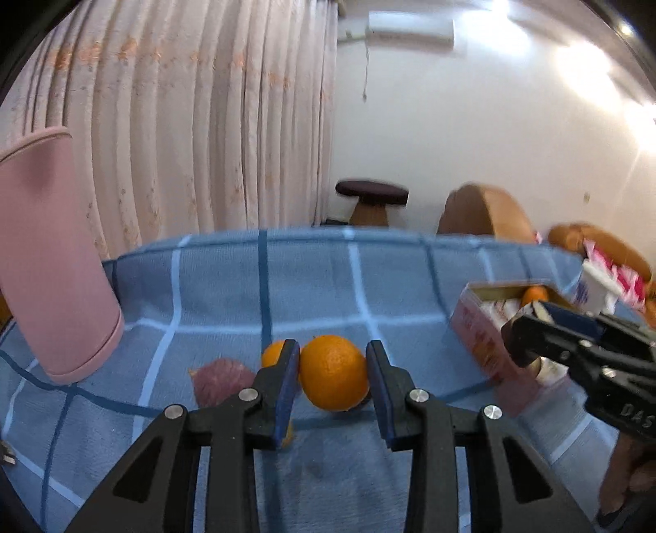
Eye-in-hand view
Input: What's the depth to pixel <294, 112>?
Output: approximately 1551 millimeters
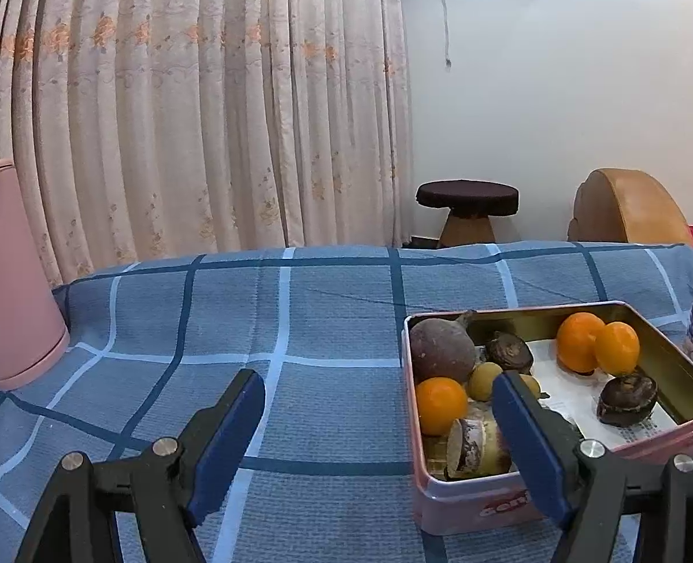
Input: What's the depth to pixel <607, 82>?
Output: approximately 1543 millimeters
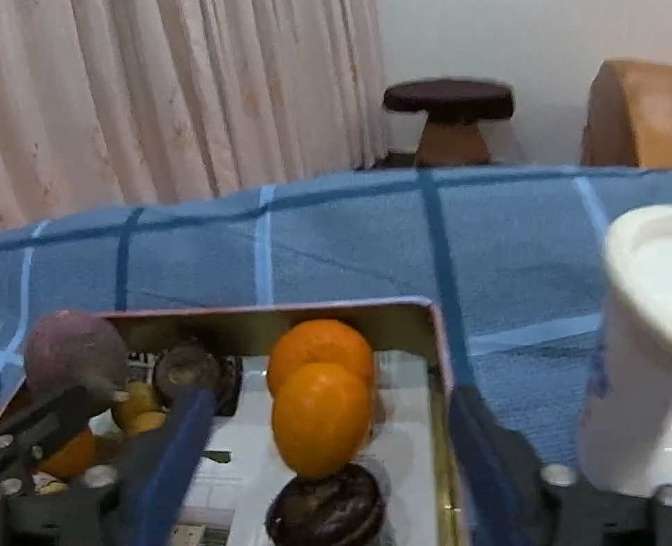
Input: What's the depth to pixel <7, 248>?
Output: approximately 292 millimeters
